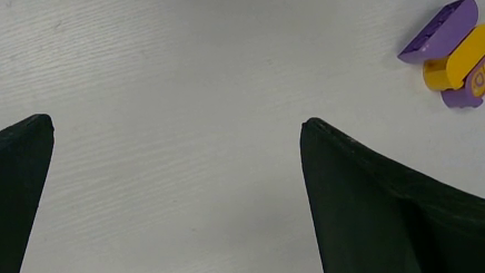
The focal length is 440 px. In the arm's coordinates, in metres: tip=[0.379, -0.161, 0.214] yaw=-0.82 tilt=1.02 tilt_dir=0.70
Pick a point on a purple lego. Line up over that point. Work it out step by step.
Purple lego: at (439, 38)
Going straight down, the gripper lands at: (162, 132)
Gap right in the picture ≈ 0.215 m
Gap up in the picture ≈ 0.073 m
Picture right, in the arm's axes = (cos(yaw), sin(yaw)) = (cos(-0.82), sin(-0.82)) = (0.682, -0.731)
Picture up, in the arm's axes = (-sin(yaw), cos(yaw)) = (0.731, 0.682)
Move = gap right × picture right + gap up × picture up = 0.215 × (0.682, -0.731) + 0.073 × (0.731, 0.682) = (0.200, -0.107) m
Goal = tip + move = (0.379, -0.161) + (0.200, -0.107) = (0.579, -0.268) m
Length of the move = √(0.200² + (-0.107)²) = 0.227 m
Lined up to begin with (within 0.02 m)? 0.227 ≥ 0.02, so no
